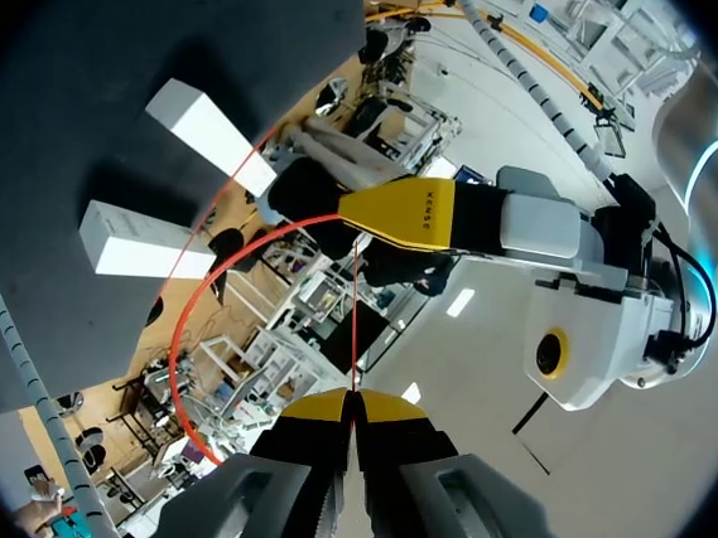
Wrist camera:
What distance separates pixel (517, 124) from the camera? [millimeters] 2065 millimeters
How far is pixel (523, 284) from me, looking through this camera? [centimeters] 294.0 centimeters
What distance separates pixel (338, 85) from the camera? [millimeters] 1662 millimeters
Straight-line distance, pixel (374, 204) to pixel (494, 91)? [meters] 2.790 meters
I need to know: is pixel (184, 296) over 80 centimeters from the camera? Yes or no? yes
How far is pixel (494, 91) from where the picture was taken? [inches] 74.7 inches
